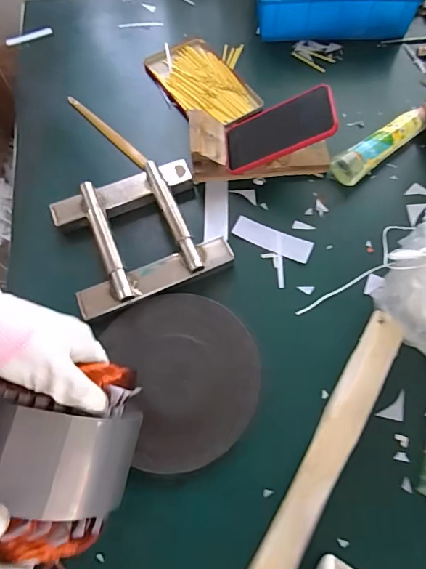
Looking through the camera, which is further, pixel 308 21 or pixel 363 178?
pixel 308 21

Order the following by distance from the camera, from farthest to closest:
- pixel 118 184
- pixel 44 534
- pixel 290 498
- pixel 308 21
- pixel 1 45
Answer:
pixel 1 45 → pixel 308 21 → pixel 118 184 → pixel 290 498 → pixel 44 534

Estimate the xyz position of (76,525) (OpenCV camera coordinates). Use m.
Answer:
(-0.103, 0.182, 0.359)

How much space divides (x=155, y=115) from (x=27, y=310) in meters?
0.434

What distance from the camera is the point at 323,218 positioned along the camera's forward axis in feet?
1.963

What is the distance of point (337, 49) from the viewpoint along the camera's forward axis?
0.718m

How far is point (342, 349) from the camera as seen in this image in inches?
20.82

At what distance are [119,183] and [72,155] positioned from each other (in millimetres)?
94

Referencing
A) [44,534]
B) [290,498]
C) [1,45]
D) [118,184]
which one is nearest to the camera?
[44,534]

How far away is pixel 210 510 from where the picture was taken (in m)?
0.479

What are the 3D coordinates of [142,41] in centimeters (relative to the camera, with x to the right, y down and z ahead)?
(-12.3, -43.4, 73.6)

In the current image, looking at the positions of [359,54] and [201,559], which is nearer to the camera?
[201,559]

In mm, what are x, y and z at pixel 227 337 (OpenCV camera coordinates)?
(19, 59, 522)

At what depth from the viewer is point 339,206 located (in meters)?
0.604

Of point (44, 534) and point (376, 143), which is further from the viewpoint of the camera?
point (376, 143)

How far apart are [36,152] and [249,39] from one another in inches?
16.73

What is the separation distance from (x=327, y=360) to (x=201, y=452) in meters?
0.179

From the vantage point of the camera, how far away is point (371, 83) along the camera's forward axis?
2.287 ft

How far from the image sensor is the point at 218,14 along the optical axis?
0.759 meters

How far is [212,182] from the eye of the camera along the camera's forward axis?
628 mm

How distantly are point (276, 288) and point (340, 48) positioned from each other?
47.5 centimetres

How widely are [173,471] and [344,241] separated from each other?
35.4cm

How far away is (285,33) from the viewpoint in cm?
72.1
